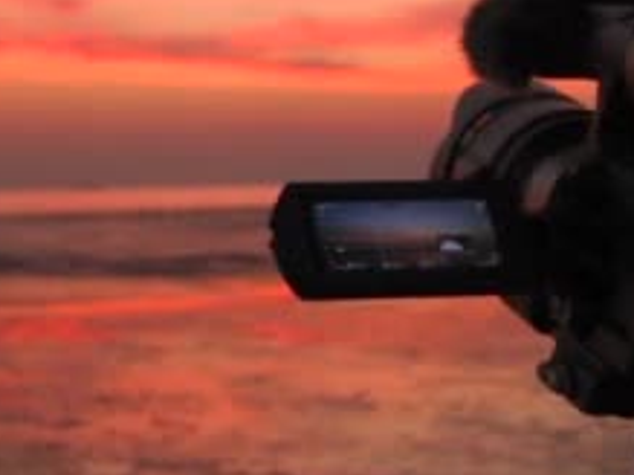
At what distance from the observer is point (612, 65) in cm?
144

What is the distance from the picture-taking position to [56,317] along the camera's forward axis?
28893 millimetres

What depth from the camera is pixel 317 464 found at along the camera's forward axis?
44.7ft

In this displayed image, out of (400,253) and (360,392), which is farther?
(360,392)

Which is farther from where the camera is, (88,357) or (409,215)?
(88,357)

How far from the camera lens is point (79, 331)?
85.5 ft

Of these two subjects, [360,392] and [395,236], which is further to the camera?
[360,392]

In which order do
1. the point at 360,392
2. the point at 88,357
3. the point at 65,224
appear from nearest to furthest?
the point at 360,392, the point at 88,357, the point at 65,224

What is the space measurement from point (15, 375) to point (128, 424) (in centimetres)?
476

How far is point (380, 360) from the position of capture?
2126 centimetres

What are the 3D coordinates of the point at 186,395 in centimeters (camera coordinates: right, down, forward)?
(-174, 212, 1818)

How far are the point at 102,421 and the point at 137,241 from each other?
40.7m

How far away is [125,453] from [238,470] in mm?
1627

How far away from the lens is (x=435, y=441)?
572 inches

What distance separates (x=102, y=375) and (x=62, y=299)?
13.1 m

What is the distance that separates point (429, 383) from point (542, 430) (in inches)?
151

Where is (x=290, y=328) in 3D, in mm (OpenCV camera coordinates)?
(-496, 1761, 26048)

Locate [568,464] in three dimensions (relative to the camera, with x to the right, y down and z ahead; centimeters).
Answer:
(247, 223, 1311)

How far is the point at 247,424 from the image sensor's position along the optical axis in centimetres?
1590

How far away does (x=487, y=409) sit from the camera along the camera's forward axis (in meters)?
16.5

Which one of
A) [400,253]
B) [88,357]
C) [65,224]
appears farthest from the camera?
[65,224]

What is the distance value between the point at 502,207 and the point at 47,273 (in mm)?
40377

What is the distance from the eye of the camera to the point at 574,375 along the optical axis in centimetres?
146
